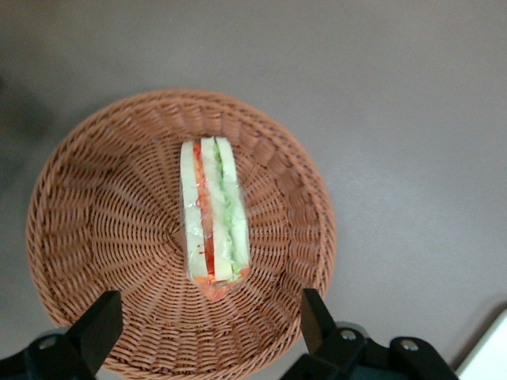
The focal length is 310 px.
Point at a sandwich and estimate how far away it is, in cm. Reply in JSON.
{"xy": [213, 218], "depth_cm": 24.9}
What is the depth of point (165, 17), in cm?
32.1
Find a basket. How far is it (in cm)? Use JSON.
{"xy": [95, 206], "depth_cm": 32.7}
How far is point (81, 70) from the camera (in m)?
0.323
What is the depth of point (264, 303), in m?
0.344
